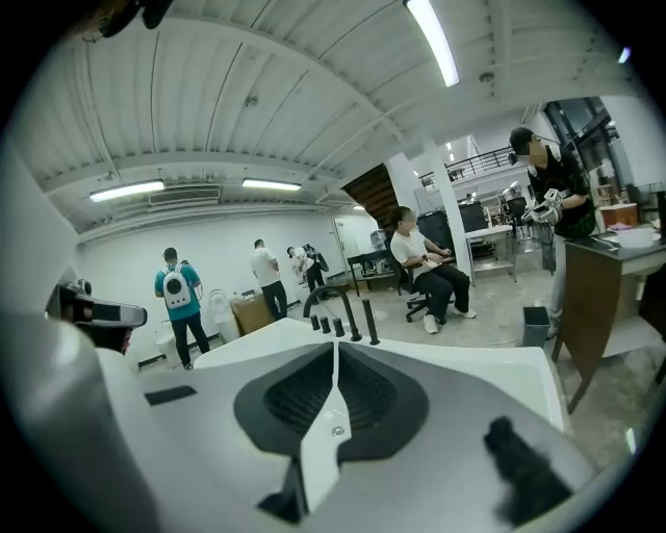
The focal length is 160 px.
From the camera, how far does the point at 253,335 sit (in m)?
1.067

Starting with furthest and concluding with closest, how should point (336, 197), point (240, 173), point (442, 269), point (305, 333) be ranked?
point (336, 197) → point (240, 173) → point (442, 269) → point (305, 333)

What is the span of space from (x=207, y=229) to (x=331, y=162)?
121.79 inches

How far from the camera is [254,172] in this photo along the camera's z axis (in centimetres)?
254.7

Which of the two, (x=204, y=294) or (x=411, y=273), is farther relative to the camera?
(x=204, y=294)

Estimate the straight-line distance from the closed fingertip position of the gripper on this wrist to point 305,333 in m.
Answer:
0.925

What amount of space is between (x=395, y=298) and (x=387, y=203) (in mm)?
2995

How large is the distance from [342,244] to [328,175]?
260.5 cm

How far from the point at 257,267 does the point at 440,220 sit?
11.642 ft

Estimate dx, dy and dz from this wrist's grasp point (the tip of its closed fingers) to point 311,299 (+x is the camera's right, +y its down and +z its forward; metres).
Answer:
(-0.086, 0.068, 0.457)

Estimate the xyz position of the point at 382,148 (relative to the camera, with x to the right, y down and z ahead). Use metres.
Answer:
(0.900, -2.352, 2.635)

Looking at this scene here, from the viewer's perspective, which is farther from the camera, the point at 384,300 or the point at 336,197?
the point at 336,197

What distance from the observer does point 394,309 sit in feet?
7.359

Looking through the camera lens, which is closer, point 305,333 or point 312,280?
point 305,333

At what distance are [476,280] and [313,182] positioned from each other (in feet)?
13.493

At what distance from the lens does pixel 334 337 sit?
0.763 meters

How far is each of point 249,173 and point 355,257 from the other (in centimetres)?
272.1

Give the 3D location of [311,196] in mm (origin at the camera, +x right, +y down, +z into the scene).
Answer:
(-771, -2124, 4486)

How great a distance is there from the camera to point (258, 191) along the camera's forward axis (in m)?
3.303

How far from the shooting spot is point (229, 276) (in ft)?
10.157

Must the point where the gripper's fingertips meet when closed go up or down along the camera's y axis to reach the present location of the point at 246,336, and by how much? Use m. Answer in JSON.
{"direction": "down", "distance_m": 0.484}

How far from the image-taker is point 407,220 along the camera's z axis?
54.89 inches

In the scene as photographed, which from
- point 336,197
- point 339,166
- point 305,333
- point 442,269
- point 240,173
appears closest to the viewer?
point 305,333

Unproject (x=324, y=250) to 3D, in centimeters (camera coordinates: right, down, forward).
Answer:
(-43.3, -53.5, 519.2)

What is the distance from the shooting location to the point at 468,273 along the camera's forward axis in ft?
7.161

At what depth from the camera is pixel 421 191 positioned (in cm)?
384.5

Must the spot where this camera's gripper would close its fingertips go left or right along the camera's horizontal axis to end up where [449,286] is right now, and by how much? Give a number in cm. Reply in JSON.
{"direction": "right", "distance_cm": 100.0}
